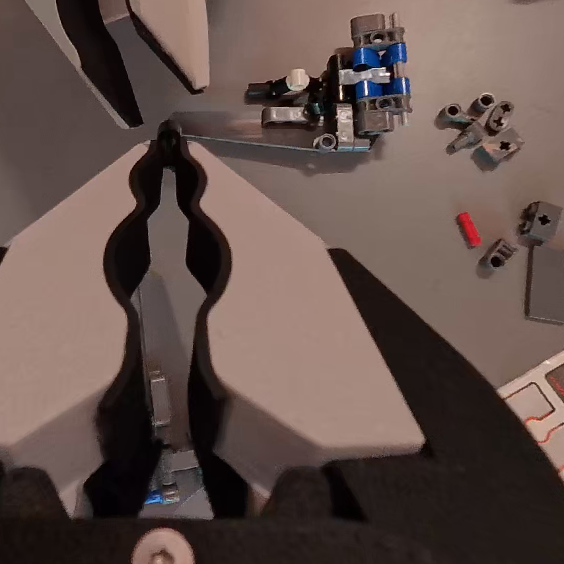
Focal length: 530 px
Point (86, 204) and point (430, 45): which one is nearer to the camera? point (86, 204)
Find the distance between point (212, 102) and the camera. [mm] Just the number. 261
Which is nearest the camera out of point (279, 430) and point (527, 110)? point (279, 430)
